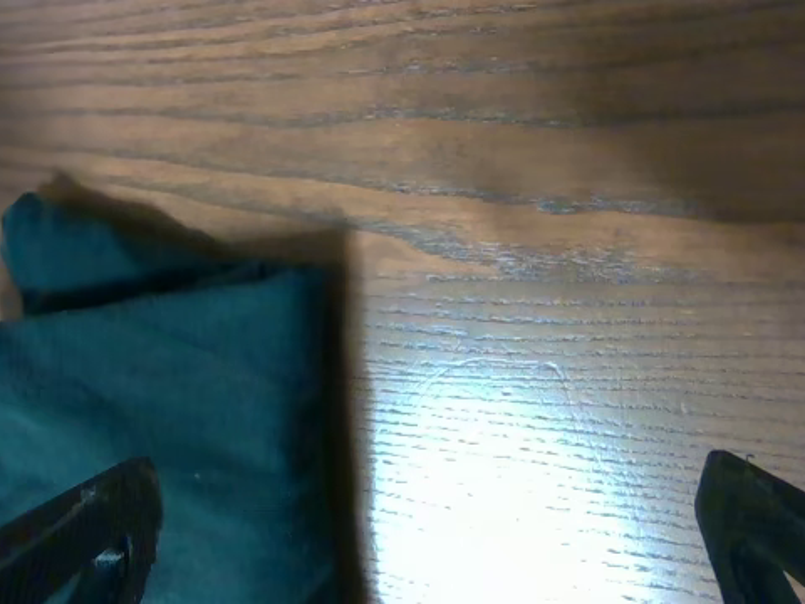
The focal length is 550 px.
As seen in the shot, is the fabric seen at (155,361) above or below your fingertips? Above.
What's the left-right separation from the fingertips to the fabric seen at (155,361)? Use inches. Left by 3.7 inches.
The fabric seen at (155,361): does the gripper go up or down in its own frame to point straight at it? Down.
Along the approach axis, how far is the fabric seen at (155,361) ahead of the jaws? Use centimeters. Around 8.9 centimeters.
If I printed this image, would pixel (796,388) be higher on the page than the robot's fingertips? Yes.
